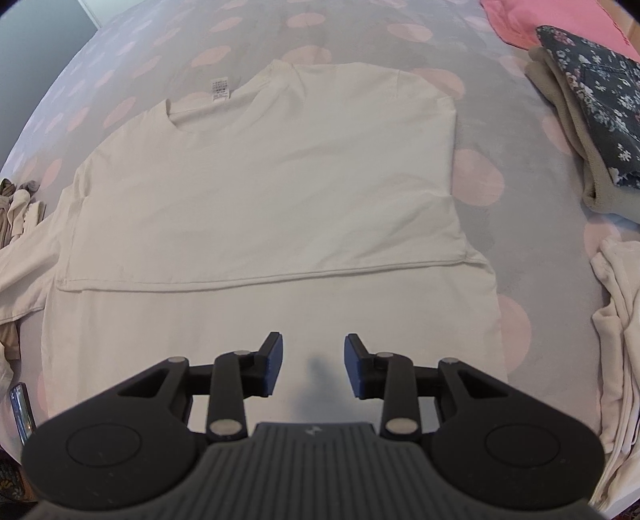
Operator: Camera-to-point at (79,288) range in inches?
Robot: It's 11.0 inches away.
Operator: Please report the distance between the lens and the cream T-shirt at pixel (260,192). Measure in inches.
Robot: 11.2 inches from the camera.
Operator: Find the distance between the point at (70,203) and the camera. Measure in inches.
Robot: About 13.1 inches.
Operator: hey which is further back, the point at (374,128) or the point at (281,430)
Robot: It would be the point at (374,128).
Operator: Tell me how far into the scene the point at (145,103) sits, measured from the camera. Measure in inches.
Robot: Around 15.3 inches.
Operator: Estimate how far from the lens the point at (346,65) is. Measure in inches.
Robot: Depth: 12.6 inches.
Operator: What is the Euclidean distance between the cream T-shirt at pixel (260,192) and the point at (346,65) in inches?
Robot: Straight line: 8.3 inches.
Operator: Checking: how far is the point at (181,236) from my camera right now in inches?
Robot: Its depth is about 11.0 inches.
